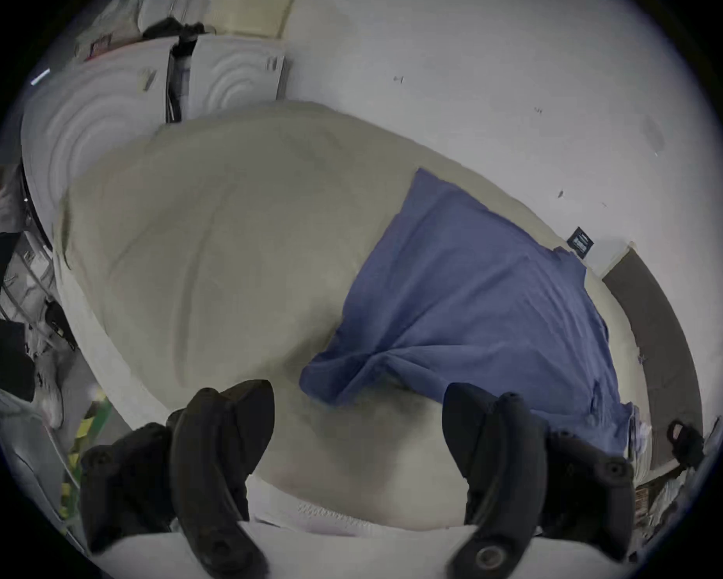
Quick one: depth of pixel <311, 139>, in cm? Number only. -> 40.3
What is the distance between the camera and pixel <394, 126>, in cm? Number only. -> 88.8
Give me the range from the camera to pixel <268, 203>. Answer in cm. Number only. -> 23.2
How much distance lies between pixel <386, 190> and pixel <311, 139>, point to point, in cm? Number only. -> 23.5
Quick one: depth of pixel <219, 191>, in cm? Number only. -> 22.4
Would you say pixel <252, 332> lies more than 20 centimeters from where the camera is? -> No
